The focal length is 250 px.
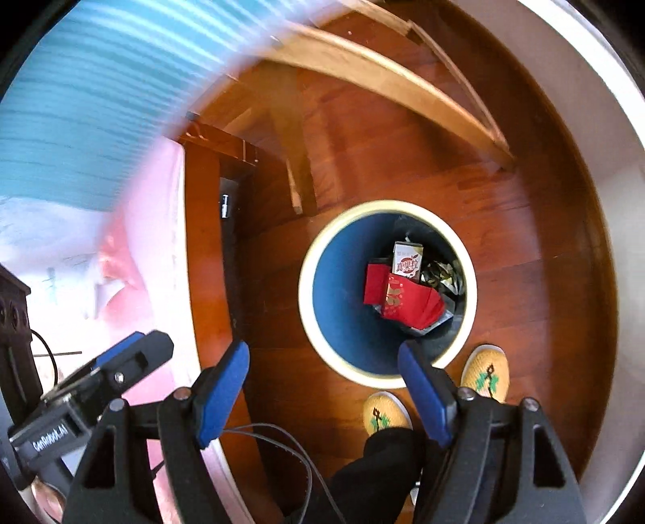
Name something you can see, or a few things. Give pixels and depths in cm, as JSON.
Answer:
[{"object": "small drink carton", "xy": [408, 261], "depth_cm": 41.7}]

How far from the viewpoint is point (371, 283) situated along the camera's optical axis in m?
0.483

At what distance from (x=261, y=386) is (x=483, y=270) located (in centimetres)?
73.9

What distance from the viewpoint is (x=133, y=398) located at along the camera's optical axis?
12.16 inches

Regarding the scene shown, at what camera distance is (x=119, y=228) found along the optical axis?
344mm

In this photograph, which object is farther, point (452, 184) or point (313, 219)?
point (313, 219)

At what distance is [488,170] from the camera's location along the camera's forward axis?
420mm

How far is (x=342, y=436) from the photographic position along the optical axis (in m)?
0.608

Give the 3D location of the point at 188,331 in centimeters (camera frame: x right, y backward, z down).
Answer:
(-30.0, -47.7, 11.8)

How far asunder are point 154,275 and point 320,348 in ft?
1.230

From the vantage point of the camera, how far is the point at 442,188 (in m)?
0.479

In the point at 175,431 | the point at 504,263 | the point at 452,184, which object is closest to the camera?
the point at 175,431

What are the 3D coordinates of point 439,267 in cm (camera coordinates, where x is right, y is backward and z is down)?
(20.5, -40.7, -1.8)

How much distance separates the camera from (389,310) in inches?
17.52

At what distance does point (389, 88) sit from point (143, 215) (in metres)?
0.515

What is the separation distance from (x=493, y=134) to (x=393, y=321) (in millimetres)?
417

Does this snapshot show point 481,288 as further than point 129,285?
Yes

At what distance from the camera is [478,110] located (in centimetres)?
28.4
